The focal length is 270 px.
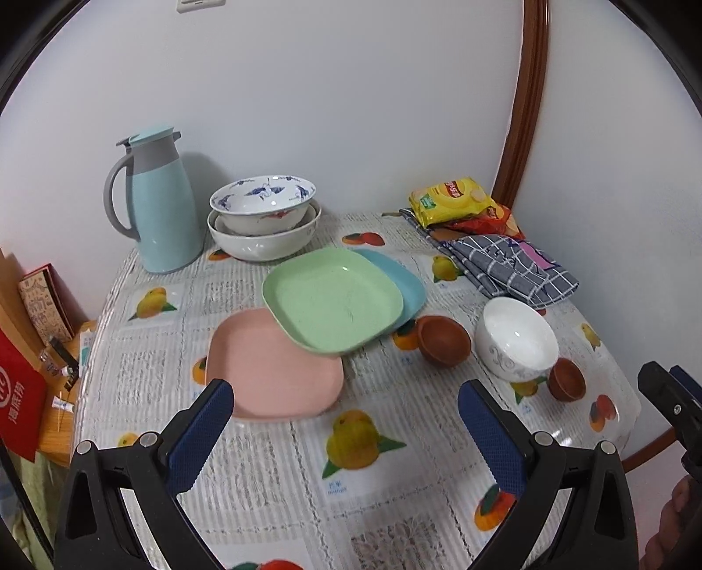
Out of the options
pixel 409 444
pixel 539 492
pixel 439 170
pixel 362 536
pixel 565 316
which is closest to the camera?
pixel 539 492

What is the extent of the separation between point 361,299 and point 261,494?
0.787 ft

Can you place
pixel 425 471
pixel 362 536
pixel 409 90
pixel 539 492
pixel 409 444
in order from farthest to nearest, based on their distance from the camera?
pixel 409 90
pixel 409 444
pixel 425 471
pixel 362 536
pixel 539 492

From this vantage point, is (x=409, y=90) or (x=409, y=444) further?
(x=409, y=90)

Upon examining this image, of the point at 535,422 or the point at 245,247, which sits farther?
the point at 245,247

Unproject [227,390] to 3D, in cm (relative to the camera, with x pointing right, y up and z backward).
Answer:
(-5.0, -3.6, -10.1)

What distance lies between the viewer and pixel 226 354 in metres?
0.284

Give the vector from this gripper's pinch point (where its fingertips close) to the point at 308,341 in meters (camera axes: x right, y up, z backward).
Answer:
(-0.040, -0.003, -0.150)

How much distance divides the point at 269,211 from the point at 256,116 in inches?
9.26

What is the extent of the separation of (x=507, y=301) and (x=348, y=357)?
0.767 feet

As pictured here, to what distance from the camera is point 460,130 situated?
1.738ft

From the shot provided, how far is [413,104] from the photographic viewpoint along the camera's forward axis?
0.460 m

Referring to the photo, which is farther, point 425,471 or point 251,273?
point 251,273

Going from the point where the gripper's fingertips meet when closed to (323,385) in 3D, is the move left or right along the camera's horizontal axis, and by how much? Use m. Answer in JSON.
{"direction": "left", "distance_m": 0.023}

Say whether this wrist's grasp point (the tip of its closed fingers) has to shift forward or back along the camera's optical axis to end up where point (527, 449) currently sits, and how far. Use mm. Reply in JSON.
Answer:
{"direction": "back", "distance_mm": 70}

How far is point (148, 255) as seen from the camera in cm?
36.0

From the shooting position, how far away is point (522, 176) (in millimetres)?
604

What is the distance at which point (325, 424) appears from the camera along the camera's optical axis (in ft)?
0.814

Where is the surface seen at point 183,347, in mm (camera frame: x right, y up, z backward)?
(-203, -52, -289)

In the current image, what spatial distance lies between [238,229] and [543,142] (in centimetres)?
79.0

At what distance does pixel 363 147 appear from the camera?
1.661 feet

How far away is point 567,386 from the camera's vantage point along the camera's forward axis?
0.280 m

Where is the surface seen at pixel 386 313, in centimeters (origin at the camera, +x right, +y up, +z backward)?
(4.5, -0.9, -30.1)

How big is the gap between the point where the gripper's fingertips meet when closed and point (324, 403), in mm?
137

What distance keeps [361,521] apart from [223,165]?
1.915 ft

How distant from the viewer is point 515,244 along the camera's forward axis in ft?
1.559

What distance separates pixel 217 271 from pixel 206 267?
2.6cm
